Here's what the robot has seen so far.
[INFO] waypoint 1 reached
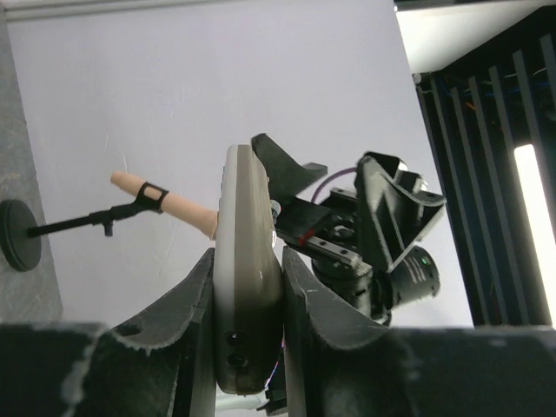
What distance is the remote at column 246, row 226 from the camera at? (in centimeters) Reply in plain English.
It's about 13 centimeters away.

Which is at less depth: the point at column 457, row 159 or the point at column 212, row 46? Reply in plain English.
Pretty sure it's the point at column 212, row 46.

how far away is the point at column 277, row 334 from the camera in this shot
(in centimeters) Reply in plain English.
The point at column 277, row 334 sits about 11 centimeters away.

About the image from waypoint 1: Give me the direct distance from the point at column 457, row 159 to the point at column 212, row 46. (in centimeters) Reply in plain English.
Looks like 202 centimeters.

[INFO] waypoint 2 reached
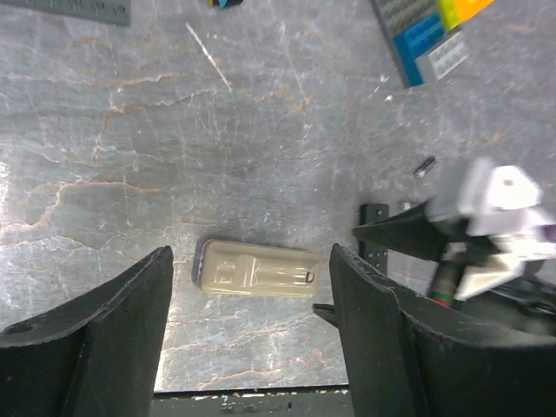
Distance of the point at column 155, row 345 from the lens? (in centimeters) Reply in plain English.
Roughly 12 centimeters from the viewpoint.

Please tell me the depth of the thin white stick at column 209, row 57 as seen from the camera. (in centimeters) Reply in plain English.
Looks like 34 centimeters.

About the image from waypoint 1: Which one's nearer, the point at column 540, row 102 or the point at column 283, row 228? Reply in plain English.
The point at column 283, row 228 is closer to the camera.

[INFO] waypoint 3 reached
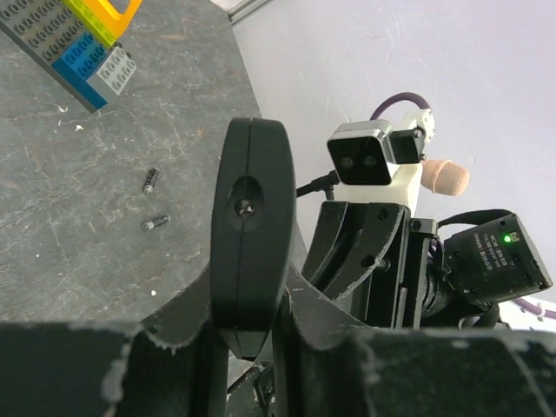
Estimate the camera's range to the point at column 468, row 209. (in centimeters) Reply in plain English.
76 centimeters from the camera.

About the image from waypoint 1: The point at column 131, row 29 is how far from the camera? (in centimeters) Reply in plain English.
It's 85 centimeters away.

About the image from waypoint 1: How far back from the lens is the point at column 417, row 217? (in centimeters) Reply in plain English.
Maybe 30 centimeters.

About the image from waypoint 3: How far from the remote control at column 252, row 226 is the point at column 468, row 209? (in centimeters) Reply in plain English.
My estimate is 79 centimeters.

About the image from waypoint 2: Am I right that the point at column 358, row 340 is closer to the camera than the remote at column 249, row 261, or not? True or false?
true

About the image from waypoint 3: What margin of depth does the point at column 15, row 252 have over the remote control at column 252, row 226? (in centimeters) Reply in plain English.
Roughly 23 centimeters farther from the camera.

